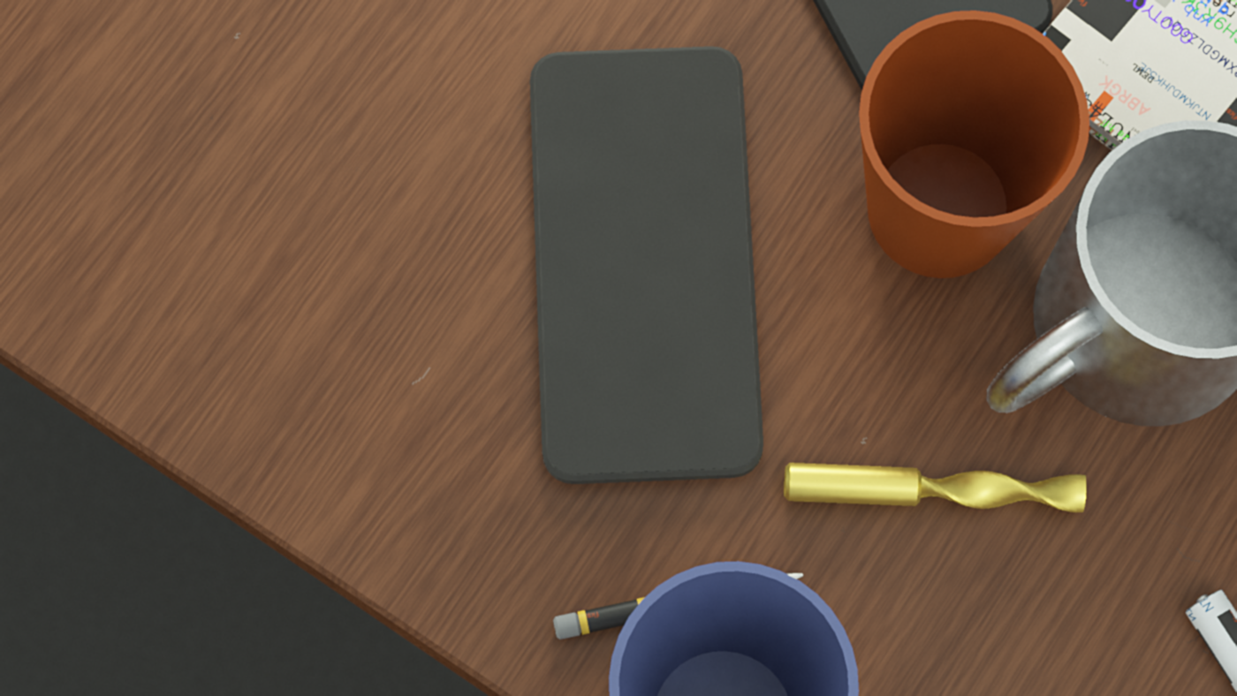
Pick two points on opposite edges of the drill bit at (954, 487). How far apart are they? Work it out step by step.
Real span ≈ 10.3 cm
Opposite edges: (784, 481), (1085, 493)
Span in pixels = sqrt((1085 - 784)^2 + (493 - 481)^2) = 301 px
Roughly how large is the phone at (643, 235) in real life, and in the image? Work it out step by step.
Real span ≈ 15.7 cm
Opposite edges: (637, 49), (653, 480)
Span in pixels = sqrt((653 - 637)^2 + (480 - 49)^2) = 431 px
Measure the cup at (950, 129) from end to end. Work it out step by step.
Real span ≈ 7.3 cm
Opposite edges: (879, 55), (1036, 217)
Span in pixels = sqrt((1036 - 879)^2 + (217 - 55)^2) = 226 px
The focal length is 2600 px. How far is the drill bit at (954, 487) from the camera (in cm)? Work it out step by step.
Distance = focal length * real span / span in pixels = 2600 * 10.3 / 301 = 89.0 cm
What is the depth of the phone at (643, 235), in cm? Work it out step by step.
Distance = focal length * real span / span in pixels = 2600 * 15.7 / 431 = 94.7 cm
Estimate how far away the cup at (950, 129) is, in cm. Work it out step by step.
Distance = focal length * real span / span in pixels = 2600 * 7.3 / 226 = 84.0 cm
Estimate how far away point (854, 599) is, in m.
0.883
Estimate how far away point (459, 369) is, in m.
0.905
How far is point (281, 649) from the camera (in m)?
1.677
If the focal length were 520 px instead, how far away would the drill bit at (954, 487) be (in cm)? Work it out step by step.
Distance = focal length * real span / span in pixels = 520 * 10.3 / 301 = 17.8 cm
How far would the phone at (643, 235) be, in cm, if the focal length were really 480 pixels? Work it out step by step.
Distance = focal length * real span / span in pixels = 480 * 15.7 / 431 = 17.5 cm
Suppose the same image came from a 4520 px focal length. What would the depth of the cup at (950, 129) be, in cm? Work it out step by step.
Distance = focal length * real span / span in pixels = 4520 * 7.3 / 226 = 146.0 cm
